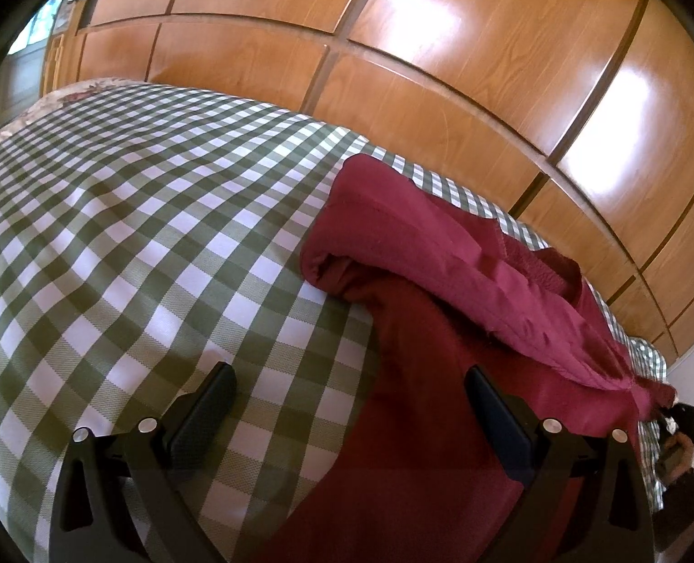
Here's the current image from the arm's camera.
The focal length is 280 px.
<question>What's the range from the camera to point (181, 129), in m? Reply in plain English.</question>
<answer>Point (181, 129) has a depth from the camera of 0.206 m.</answer>
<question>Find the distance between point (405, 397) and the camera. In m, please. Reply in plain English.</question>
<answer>The camera is separated from point (405, 397) by 0.109 m.</answer>
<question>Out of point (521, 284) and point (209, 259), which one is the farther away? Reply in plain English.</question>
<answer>Comparing point (209, 259) and point (521, 284), the more distant object is point (521, 284).</answer>
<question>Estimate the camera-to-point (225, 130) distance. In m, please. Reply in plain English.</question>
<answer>From where the picture was taken, point (225, 130) is about 0.234 m away.</answer>
